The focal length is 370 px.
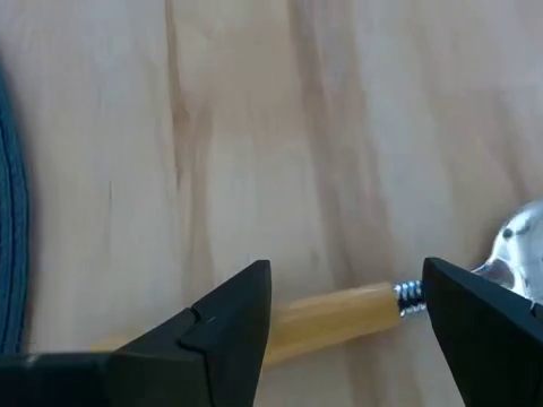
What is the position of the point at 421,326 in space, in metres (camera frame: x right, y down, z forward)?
(0.044, 0.036, 0.104)

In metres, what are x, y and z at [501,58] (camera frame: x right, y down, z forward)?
(0.083, -0.053, 0.125)

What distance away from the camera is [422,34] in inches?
5.05

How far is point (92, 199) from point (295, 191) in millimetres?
62

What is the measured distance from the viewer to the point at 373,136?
0.119 metres

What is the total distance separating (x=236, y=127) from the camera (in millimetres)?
122

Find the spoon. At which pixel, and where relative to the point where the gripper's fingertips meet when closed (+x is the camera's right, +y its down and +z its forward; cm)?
(398, 296), offset (1.5, 0.6, -0.6)

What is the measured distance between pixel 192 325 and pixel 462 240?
0.085m

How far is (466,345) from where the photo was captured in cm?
7.7

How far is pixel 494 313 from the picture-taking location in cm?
6.7

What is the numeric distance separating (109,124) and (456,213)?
11.5cm

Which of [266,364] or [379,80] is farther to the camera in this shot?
[379,80]

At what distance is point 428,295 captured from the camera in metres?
0.098

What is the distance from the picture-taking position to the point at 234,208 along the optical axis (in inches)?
4.52

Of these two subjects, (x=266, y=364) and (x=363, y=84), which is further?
(x=363, y=84)

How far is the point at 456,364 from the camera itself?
82 millimetres
